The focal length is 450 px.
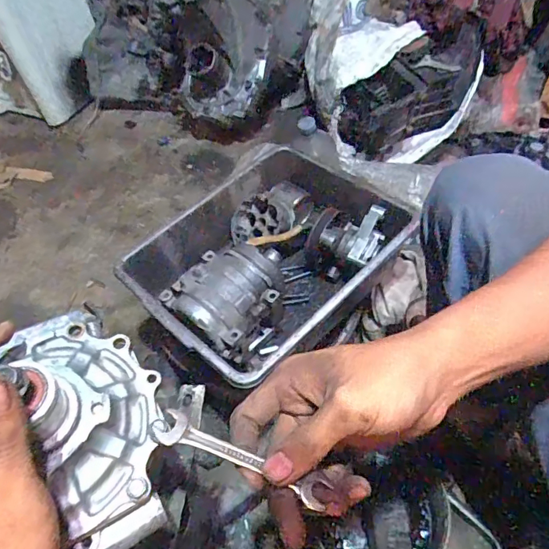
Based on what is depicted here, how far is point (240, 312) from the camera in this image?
623 mm

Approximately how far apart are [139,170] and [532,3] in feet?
3.367

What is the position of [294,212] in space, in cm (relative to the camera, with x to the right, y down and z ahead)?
(3.5, -10.9, 80.1)

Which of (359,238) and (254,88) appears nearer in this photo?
(359,238)

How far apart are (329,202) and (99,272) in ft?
1.875

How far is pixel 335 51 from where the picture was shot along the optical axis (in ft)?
3.414

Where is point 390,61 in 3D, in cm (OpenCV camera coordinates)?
(26.4, -48.4, 101.9)

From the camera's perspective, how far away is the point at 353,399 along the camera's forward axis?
0.251 meters

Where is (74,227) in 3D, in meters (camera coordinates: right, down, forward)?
(-0.512, -0.120, 1.149)

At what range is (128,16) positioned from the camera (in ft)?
4.129

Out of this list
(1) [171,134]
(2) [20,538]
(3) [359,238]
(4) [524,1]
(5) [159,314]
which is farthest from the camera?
(1) [171,134]

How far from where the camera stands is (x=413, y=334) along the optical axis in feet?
0.952

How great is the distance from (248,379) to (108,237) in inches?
28.24

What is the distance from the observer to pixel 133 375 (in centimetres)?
29.0

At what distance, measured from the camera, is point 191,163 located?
1197 millimetres

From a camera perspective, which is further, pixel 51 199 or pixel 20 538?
pixel 51 199

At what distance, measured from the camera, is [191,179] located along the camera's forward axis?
1189 mm

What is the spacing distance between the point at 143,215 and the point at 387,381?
988 mm

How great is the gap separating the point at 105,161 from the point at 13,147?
313mm

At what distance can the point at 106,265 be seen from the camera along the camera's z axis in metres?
1.052

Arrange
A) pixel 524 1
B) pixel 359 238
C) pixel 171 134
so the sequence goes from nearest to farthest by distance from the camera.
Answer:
pixel 359 238 < pixel 524 1 < pixel 171 134

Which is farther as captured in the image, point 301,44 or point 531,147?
point 301,44

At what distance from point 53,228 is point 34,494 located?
1083mm
